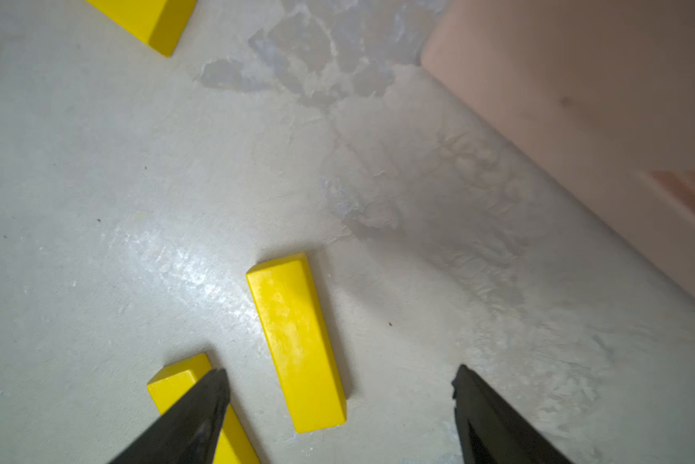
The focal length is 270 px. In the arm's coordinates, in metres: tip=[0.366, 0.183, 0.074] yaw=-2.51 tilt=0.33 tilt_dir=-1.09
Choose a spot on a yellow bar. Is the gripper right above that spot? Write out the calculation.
Yellow bar: at (280, 281)
Going straight down, the gripper lands at: (338, 317)
Gap right in the picture: about -0.030 m
Gap up in the picture: about 0.025 m
Picture right, in the arm's axes = (cos(yaw), sin(yaw)) = (cos(-2.51), sin(-2.51)) = (-0.807, -0.590)
Picture up, in the arm's axes = (-sin(yaw), cos(yaw)) = (0.590, -0.807)
Move = gap right * picture right + gap up * picture up = -0.030 * (-0.807, -0.590) + 0.025 * (0.590, -0.807) = (0.039, -0.002) m
Goal = tip + move = (0.366, 0.183) + (0.039, -0.002) = (0.405, 0.181) m
Distance to move = sqrt(0.039^2 + (-0.002)^2) = 0.039 m
Lined up (within 0.02 m)? 0.039 >= 0.02, so no
